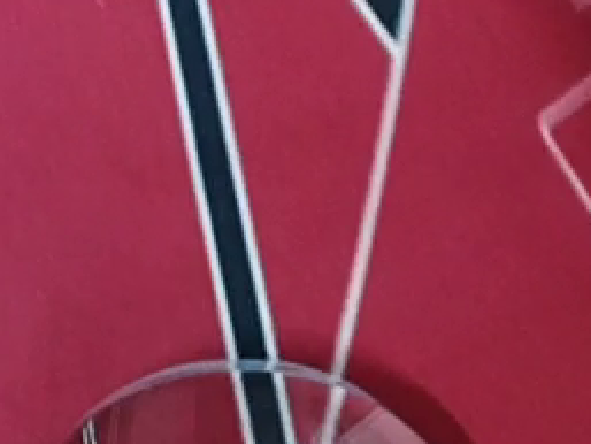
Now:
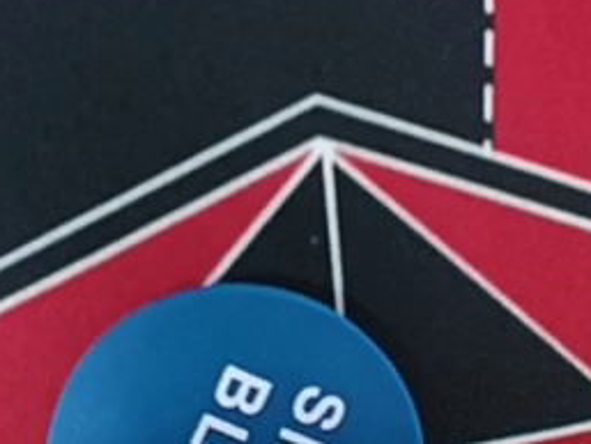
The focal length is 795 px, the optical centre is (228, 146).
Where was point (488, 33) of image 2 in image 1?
out of view
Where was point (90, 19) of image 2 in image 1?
out of view
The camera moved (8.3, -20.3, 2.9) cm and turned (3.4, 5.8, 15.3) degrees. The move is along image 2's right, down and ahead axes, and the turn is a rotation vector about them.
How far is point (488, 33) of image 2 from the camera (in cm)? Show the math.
Same point in image 1: out of view, so can't triangulate
Estimated depth ≈ 10.5 cm
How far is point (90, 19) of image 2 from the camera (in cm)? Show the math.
Same point in image 1: out of view, so can't triangulate
Estimated depth ≈ 10.5 cm
